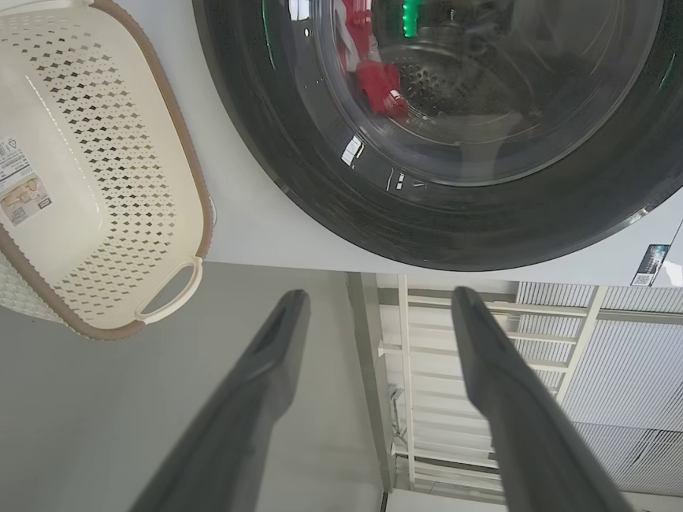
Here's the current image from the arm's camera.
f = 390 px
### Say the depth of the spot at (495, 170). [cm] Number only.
38.6

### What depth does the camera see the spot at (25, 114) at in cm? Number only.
41.8

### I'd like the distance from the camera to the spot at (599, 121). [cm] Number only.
32.5

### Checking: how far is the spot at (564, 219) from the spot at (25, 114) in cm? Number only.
57.4

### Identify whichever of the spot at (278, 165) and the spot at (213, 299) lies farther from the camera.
spot at (213, 299)

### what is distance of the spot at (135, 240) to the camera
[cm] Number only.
50.9

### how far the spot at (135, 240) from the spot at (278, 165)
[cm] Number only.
23.5

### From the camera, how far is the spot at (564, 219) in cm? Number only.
36.6

